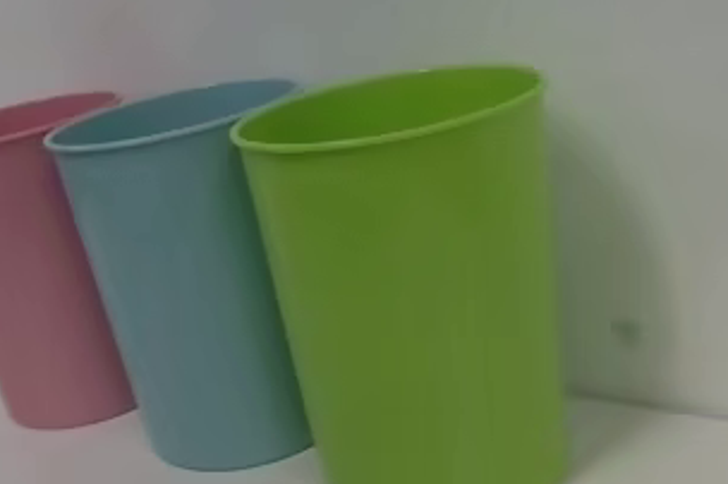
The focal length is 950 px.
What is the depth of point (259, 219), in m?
0.493
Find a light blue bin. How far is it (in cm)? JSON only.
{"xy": [164, 212], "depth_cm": 53.4}
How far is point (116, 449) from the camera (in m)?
0.676
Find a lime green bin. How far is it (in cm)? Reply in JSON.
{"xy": [413, 259], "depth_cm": 44.3}
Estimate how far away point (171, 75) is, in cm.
70.6
